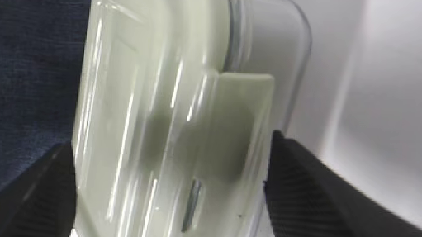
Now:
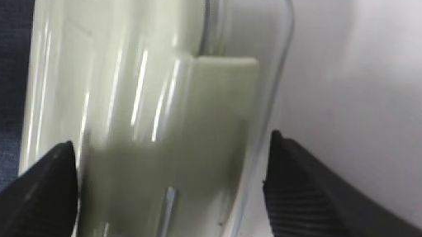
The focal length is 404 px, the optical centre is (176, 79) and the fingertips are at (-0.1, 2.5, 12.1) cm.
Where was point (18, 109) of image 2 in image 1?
[69, 112]
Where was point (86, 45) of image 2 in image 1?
[131, 59]
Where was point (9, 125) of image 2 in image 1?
[60, 125]
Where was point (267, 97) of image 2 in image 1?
[285, 107]
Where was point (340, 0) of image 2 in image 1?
[347, 26]
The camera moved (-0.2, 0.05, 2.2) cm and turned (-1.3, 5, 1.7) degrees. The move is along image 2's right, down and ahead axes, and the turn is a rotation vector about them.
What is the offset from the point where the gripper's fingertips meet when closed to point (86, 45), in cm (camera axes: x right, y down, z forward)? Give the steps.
Match in image 1: (131, 59)
Lens distortion: small
Corrected for the turn = (131, 59) rotated by (1.3, -5, -1.7) degrees = (94, 51)
Disparity in x = 94 - 86 = 8 px, too small to triangulate
Depth by eye ≈ 12.1 cm
Right of the camera = (x - centre x) * depth / focal length = (86 - 176) * 12.1 / 404 = -2.7 cm
Down from the camera = (y - centre y) * depth / focal length = (45 - 79) * 12.1 / 404 = -1.0 cm
From the fingertips = (right, down, depth) - fingertips = (-2.7, -1.0, 12.1) - (-0.1, 2.5, 12.1) = (-2.6, -3.5, 0.0) cm
Between the fingers? no
